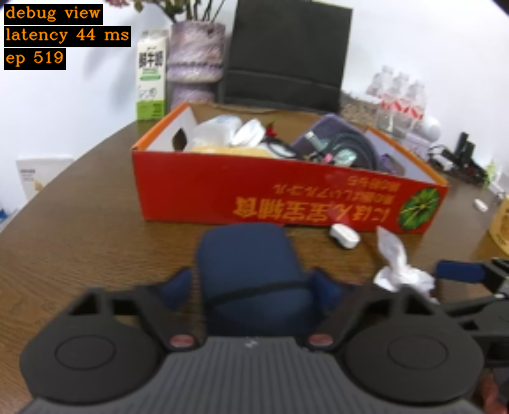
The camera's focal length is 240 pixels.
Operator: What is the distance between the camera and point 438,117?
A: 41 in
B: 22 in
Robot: B
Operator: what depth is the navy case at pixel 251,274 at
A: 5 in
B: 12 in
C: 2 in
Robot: A
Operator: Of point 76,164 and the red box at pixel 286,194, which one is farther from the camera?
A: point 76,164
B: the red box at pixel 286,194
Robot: A
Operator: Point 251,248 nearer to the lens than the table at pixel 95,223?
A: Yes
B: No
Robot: A
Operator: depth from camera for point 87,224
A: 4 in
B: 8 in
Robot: B
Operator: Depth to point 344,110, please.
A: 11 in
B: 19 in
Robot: B
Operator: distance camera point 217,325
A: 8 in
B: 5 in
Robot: B
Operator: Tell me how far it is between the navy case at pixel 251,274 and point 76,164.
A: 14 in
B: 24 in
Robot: A
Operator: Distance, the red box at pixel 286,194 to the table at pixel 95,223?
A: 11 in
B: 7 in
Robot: B
